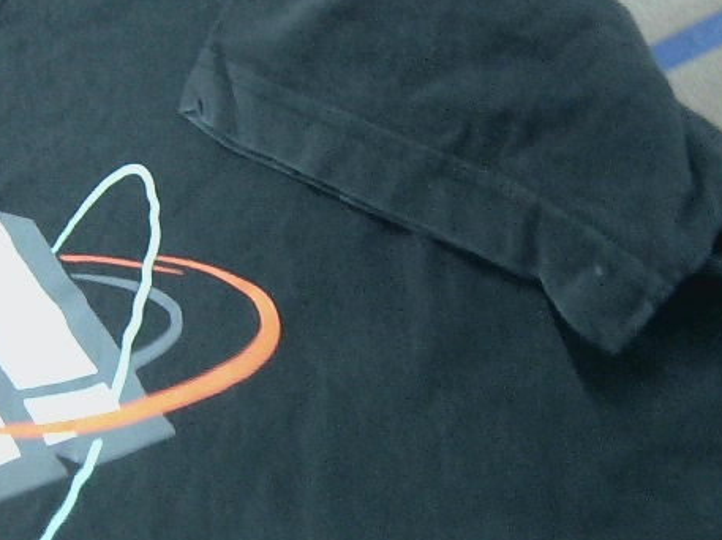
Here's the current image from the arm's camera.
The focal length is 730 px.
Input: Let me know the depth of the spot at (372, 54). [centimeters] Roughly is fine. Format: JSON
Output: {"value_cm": 23}
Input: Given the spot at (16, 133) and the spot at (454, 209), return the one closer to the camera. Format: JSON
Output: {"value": "spot at (454, 209)"}
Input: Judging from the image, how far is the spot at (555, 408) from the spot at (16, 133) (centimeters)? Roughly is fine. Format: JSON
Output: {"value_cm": 25}
